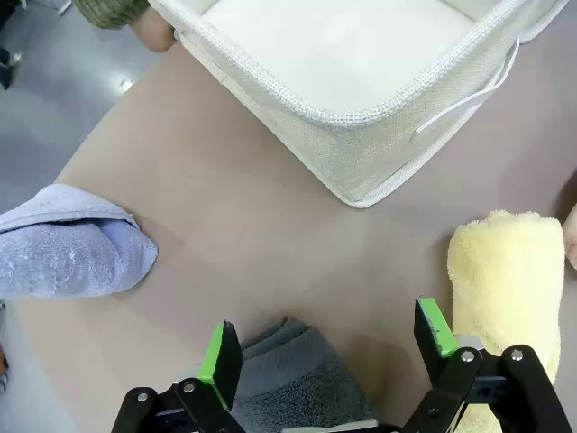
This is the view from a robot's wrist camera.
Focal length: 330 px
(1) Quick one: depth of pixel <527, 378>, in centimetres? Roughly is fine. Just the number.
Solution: 7
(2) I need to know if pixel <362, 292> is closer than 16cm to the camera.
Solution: No
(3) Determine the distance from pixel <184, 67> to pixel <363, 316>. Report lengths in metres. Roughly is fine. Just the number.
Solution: 0.29
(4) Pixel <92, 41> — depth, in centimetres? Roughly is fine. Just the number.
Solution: 164
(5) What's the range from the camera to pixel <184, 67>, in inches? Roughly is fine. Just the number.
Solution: 12
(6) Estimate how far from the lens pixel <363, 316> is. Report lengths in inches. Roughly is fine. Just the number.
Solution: 9
